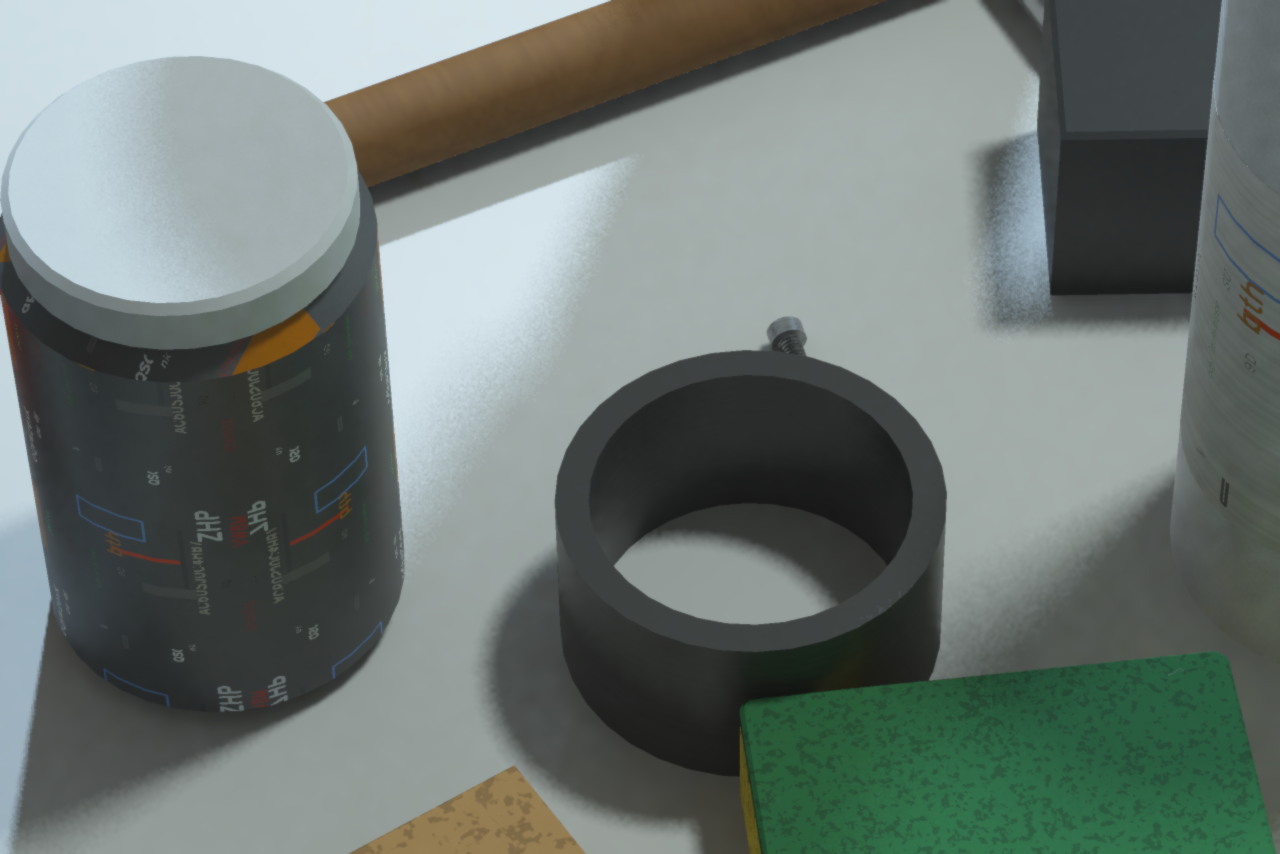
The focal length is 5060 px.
Where along the depth axis is the jar seen at [203, 381], counting from the camera?
43.7 inches
The point at [226, 452] is how far from the camera?
44.5 inches
So how far away from us is the point at [966, 330] in this picture?
50.5 inches
Is the point at [1182, 809] out past 33 inches from the camera?
Yes
Let me know whether the point at [176, 706] is farther from the camera than 90 inches.
No
Using depth, how far is the point at [1182, 809] from the jar seen at [203, 381]?
9.5 inches
